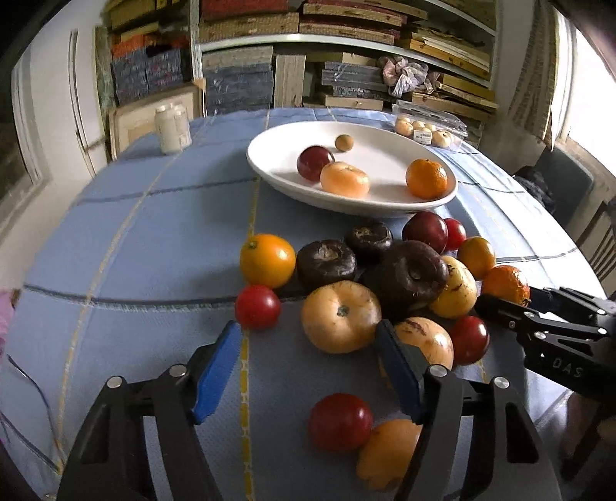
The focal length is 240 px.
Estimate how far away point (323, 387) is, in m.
0.123
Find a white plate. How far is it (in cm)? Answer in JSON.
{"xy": [381, 153], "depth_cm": 33.4}
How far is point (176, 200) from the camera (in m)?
0.243
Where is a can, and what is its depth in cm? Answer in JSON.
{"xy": [172, 117], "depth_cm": 30.5}
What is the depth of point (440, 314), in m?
0.139
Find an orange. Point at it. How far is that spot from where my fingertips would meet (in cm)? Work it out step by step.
Where the fingertips would meet: at (308, 324), depth ≈ 13.1 cm
Orange: at (266, 256), depth ≈ 14.3 cm
Ahead = object depth - fingertip depth = 14.3 - 13.1 = 1.2 cm
Right of the fingertips ≈ -2.6 cm
Down from the fingertips ≈ -3.8 cm
Straight-line distance = √(ahead² + right² + down²) = √(1.2² + (-2.6)² + (-3.8)²) = 4.8 cm
